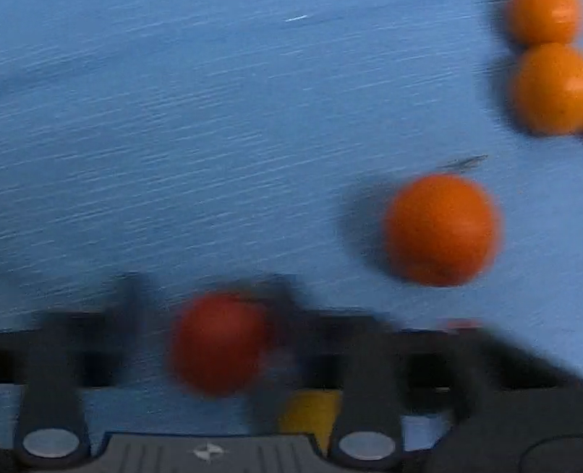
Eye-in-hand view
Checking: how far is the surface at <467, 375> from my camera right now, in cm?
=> Maybe 8.3cm.
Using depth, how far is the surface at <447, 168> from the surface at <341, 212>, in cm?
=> About 4.5cm, straight-line.
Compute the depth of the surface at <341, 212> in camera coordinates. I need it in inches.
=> Approximately 7.0in.
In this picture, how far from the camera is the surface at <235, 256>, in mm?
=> Roughly 169mm from the viewpoint.
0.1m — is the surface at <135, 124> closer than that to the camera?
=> No
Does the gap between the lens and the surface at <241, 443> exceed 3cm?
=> Yes
